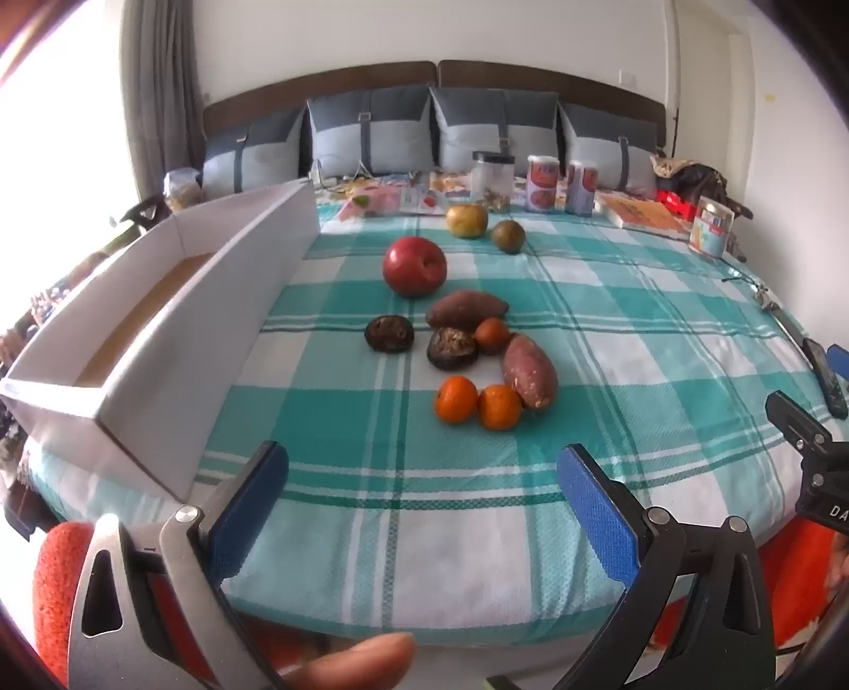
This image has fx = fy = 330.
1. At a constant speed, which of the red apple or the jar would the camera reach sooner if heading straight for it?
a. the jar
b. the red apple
b.
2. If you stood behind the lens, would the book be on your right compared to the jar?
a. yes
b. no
a.
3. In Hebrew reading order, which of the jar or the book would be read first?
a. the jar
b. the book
b.
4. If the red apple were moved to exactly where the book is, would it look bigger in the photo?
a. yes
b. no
b.
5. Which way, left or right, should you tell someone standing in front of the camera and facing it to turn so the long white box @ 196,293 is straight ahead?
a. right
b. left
a.
